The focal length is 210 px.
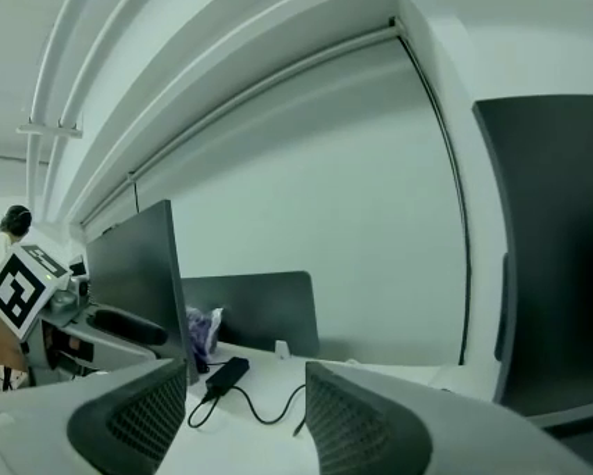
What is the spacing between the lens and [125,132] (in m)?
0.924

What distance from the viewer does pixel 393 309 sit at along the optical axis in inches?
26.76

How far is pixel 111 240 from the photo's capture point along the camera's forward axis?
0.367 m

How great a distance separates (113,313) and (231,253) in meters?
0.738

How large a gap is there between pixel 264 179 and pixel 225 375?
27.96 inches

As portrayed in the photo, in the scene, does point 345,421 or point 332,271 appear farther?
point 332,271

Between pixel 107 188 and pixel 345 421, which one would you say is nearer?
pixel 345 421

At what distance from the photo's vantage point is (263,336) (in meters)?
0.559

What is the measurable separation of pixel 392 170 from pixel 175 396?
76.1cm

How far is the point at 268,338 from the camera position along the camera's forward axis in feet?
1.814

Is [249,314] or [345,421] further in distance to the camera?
[249,314]

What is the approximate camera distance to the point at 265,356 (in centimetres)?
54.5

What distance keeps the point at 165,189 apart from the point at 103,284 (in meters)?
0.851

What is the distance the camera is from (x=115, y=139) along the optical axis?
3.316 feet

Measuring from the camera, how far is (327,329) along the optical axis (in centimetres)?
76.7

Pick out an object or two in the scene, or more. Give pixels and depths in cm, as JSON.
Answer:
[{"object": "dark partition panel", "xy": [259, 307], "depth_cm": 55.7}, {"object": "black power adapter", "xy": [220, 375], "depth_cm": 40.6}]

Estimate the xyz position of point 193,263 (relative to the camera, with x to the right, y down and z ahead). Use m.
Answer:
(-0.547, 0.134, 1.020)

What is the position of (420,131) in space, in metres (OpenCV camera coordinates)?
(0.409, -0.341, 0.629)
